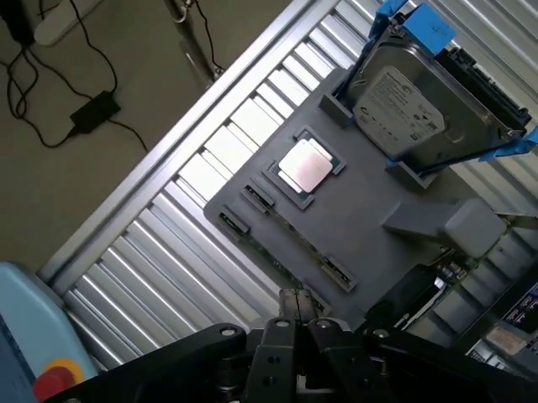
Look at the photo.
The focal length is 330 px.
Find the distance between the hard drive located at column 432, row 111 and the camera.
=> 0.218 m
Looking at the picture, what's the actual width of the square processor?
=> 0.048 m
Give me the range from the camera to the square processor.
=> 0.323 m
